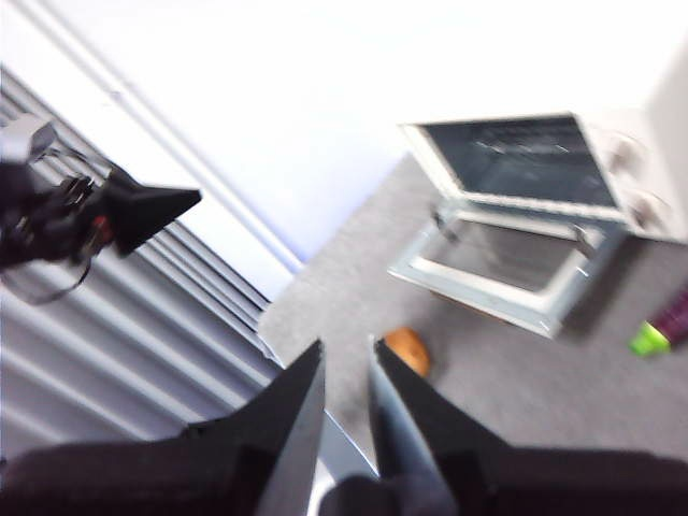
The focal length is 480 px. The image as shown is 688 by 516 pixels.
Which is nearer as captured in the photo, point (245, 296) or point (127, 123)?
point (127, 123)

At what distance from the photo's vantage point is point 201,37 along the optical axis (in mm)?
1420

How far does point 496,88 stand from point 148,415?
1509 mm

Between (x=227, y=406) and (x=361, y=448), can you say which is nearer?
(x=361, y=448)

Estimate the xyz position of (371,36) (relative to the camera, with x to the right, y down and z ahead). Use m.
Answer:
(0.051, -0.595, 1.312)

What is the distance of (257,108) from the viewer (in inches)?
60.61

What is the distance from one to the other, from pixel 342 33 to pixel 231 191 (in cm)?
58.8

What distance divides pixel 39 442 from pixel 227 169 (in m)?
1.005

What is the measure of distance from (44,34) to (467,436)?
1.563 m

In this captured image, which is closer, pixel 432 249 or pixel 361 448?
pixel 361 448

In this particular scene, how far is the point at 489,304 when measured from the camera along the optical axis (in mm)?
577

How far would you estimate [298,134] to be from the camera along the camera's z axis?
1.619 m

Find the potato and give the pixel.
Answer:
[406,349]

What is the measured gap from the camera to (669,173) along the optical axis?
44.5 cm

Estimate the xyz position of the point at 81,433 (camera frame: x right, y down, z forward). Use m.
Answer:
(-0.847, 0.554, 1.519)

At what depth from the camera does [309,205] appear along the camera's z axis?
1.703 m

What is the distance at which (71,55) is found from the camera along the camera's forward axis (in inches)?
51.08

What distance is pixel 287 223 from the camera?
168.2cm
